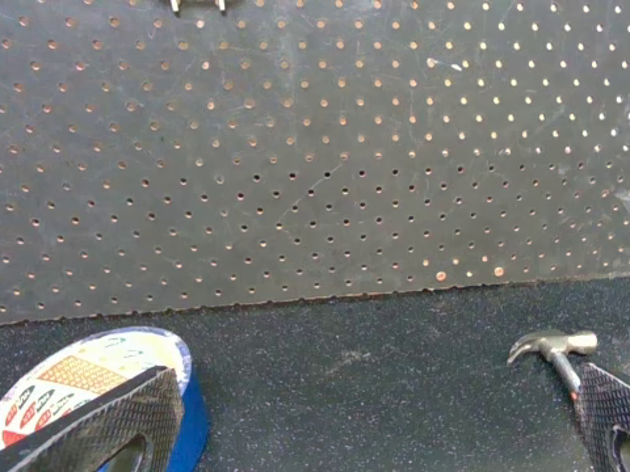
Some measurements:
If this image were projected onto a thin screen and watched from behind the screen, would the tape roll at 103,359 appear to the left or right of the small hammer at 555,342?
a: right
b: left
a
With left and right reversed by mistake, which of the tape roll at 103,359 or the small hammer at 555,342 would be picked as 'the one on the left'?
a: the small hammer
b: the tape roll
a
